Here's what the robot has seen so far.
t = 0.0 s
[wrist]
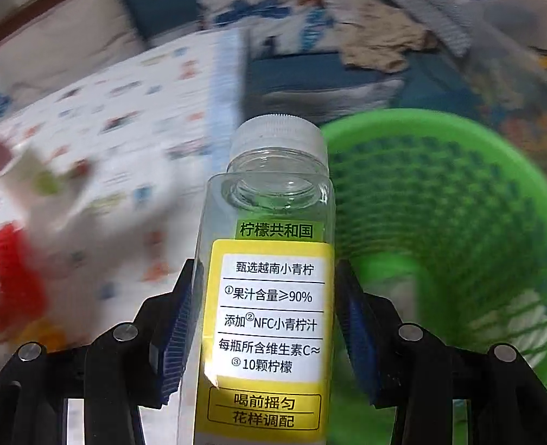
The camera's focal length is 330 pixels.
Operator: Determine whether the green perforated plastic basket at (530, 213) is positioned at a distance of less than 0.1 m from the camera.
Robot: no
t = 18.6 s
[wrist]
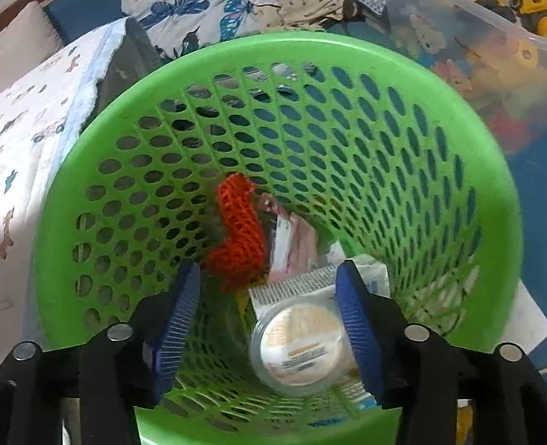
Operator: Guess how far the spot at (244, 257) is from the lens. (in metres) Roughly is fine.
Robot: 0.31
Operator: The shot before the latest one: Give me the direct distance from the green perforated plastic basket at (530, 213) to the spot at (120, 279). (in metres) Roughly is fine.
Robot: 0.36
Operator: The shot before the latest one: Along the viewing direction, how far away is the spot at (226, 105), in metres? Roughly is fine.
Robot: 0.35
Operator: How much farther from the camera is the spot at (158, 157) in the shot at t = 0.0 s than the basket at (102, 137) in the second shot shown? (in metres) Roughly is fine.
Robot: 0.12
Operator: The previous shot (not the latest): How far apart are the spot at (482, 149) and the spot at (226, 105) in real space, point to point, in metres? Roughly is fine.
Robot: 0.27
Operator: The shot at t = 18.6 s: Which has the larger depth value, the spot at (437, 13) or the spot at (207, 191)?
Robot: spot at (437, 13)
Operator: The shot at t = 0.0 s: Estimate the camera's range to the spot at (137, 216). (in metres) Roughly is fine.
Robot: 0.29
